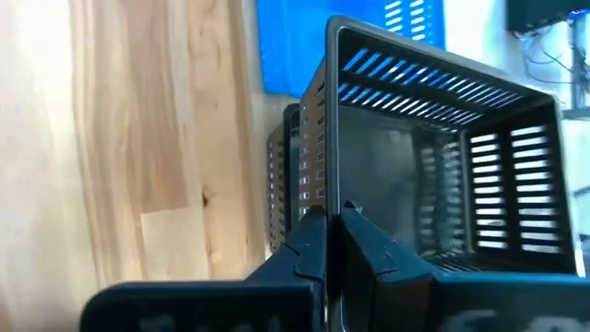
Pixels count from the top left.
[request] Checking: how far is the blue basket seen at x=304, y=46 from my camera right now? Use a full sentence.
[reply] From where the picture was taken, the blue basket seen at x=304, y=46 is about 11.5 inches away.
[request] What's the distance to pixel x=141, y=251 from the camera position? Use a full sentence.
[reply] Pixel x=141, y=251 is at a depth of 8.7 inches.
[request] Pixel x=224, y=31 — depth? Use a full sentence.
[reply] In camera coordinates, pixel x=224, y=31 has a depth of 9.9 inches.
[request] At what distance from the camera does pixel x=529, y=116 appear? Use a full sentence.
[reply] The depth of pixel x=529, y=116 is 7.7 inches.
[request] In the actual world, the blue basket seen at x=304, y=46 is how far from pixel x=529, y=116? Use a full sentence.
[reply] The vector from the blue basket seen at x=304, y=46 to pixel x=529, y=116 has a length of 7.7 inches.
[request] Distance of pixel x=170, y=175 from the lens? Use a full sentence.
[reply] The camera is separated from pixel x=170, y=175 by 9.1 inches.
